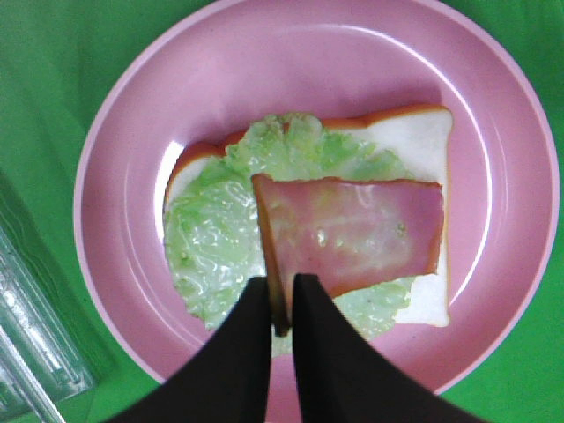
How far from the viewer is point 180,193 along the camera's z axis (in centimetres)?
19.0

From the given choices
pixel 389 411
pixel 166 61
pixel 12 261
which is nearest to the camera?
pixel 389 411

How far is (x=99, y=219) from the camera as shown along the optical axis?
19.0cm

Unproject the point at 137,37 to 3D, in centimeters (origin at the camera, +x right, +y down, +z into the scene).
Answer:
(-6.3, -6.8, 19.4)

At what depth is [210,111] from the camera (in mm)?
195

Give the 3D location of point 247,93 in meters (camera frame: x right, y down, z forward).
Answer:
(-0.015, -0.044, 0.194)

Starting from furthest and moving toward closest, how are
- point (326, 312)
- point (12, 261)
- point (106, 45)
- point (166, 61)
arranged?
point (12, 261) → point (106, 45) → point (166, 61) → point (326, 312)

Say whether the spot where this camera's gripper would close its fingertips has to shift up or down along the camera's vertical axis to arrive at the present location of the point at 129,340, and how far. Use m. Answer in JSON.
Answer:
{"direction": "down", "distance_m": 0.036}

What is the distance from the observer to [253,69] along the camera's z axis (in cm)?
18.9

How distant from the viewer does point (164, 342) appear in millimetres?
213

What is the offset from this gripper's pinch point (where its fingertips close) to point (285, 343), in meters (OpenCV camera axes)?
(0.002, 0.042, 0.092)

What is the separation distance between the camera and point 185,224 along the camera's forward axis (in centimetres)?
19.2

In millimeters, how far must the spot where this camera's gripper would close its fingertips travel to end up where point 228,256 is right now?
80

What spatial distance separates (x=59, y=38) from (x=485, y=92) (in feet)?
0.609

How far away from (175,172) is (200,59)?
0.049 metres

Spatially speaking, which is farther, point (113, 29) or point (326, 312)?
point (113, 29)

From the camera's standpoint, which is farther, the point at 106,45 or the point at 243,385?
the point at 106,45

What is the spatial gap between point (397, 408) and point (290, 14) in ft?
0.500

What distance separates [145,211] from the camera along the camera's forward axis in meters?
0.204

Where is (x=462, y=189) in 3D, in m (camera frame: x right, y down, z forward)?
(0.088, -0.001, 0.210)

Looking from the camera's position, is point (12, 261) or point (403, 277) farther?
point (12, 261)

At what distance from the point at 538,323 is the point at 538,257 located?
67 mm

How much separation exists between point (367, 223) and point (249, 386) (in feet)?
0.378

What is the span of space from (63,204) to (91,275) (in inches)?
1.72

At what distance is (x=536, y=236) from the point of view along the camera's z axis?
0.201 meters

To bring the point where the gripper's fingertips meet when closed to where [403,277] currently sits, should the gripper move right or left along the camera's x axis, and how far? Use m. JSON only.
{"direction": "right", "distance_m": 0.052}

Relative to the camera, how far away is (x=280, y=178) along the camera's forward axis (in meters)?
0.185
